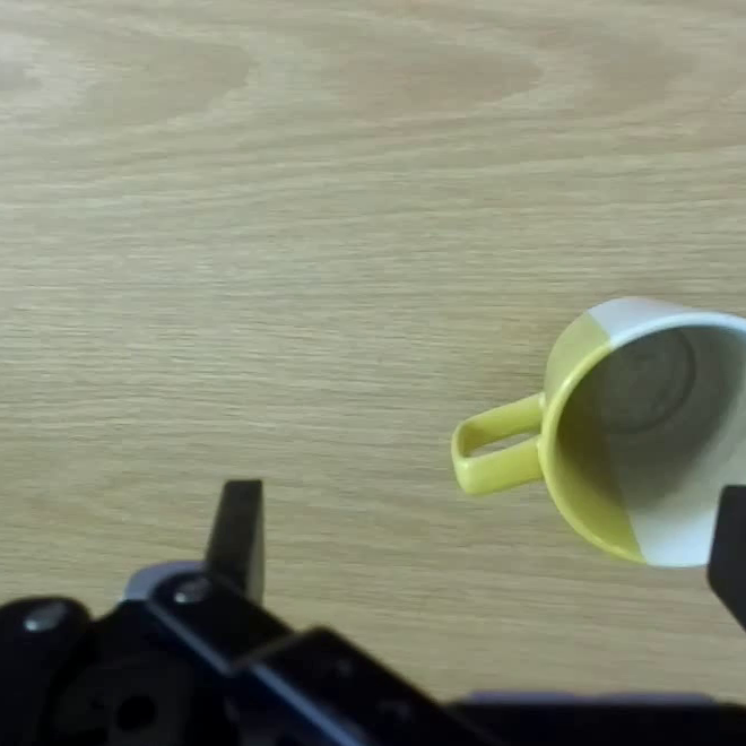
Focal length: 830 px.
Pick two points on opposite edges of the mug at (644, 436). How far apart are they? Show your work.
Actual size ~ 9.5 cm
Opposite edges: (599, 546), (698, 310)
Apparent size = sqrt((698 - 599)**2 + (546 - 310)**2) = 256 px
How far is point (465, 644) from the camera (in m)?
0.46
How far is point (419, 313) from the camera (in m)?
0.40
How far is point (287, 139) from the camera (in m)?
0.38
